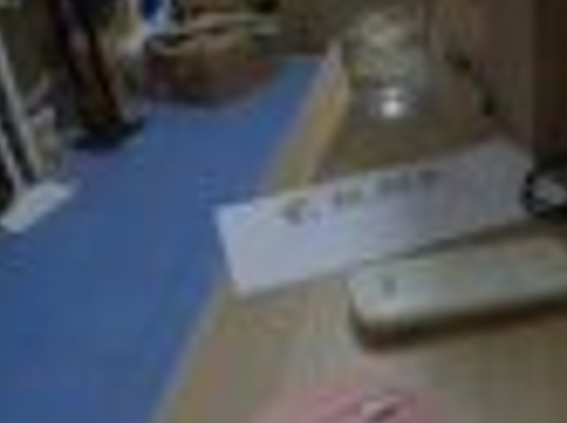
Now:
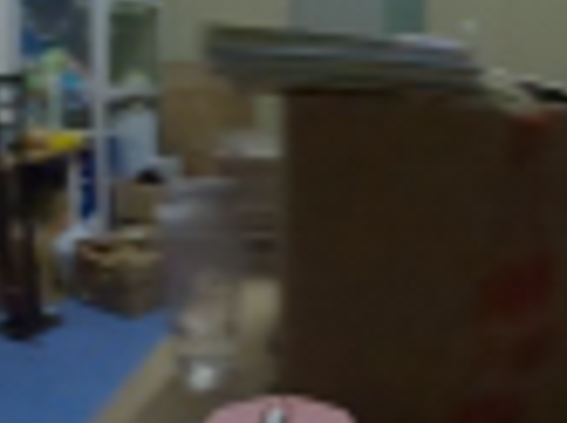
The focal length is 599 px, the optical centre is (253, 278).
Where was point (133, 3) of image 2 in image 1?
out of view
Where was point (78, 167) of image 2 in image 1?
out of view
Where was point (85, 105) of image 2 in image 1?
out of view
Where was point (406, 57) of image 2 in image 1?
out of view
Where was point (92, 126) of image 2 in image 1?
out of view
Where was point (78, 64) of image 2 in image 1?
out of view
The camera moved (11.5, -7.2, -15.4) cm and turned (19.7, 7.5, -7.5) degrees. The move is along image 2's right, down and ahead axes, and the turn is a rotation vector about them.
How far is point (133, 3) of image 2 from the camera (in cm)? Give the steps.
In image 1: out of view, so can't triangulate
Depth ≈ 345.3 cm
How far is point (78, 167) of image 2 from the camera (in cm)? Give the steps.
In image 1: out of view, so can't triangulate
Depth ≈ 321.1 cm
